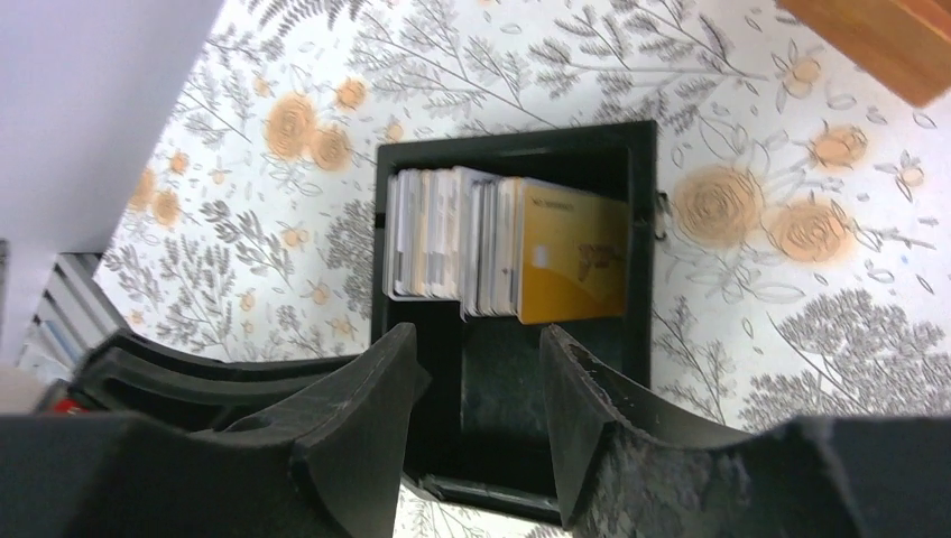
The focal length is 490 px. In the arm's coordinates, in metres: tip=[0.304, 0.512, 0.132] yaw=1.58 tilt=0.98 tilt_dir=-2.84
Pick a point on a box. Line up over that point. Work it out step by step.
Box: at (477, 462)
Going straight down, the gripper lands at: (521, 325)
Offset right in the image ≈ -0.045 m
Offset up in the image ≈ -0.076 m
Image right, in the arm's axes = (cos(yaw), sin(yaw)) = (cos(1.58), sin(1.58)) = (-0.009, 1.000)
Image up, in the arm's axes = (-sin(yaw), cos(yaw)) = (-1.000, -0.009)
Move = offset right · image right + offset up · image up = -0.045 · (-0.009, 1.000) + (-0.076) · (-1.000, -0.009) = (0.076, -0.044) m
Goal = tip + move = (0.304, 0.512) + (0.076, -0.044) = (0.380, 0.468) m
Distance to move = √(0.076² + (-0.044)²) = 0.088 m
Lined up before moving (within 0.02 m)? 0.088 ≥ 0.02, so no
